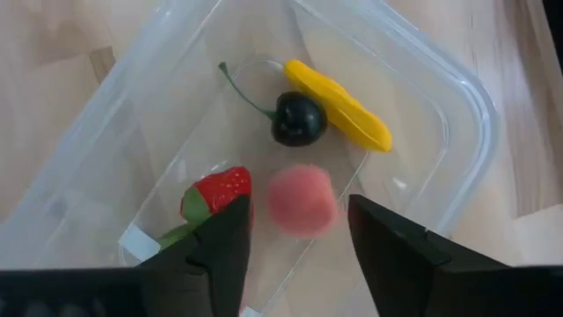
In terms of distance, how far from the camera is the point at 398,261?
72 millimetres

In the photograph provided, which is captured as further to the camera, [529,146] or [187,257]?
[529,146]

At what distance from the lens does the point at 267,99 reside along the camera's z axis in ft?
0.479

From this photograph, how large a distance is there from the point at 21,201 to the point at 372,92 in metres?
0.183

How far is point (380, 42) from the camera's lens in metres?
0.150

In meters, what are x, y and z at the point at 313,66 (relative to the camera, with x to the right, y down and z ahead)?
(0.017, -0.046, 0.147)

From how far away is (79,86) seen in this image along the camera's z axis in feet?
0.457

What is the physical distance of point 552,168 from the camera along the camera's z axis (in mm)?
158

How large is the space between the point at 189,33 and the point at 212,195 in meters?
0.085

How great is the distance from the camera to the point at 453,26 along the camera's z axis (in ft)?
0.501

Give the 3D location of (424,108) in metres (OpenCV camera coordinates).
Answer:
(0.077, -0.025, 0.152)

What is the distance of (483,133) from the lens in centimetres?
15.5

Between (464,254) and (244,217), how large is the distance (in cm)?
5.7

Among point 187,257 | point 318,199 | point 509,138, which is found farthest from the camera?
point 509,138

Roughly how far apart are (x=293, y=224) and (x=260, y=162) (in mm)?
35

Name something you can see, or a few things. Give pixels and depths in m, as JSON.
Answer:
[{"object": "tub", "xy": [458, 114], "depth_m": 0.154}]

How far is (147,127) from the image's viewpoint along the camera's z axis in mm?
142

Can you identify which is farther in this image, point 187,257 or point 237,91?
point 237,91
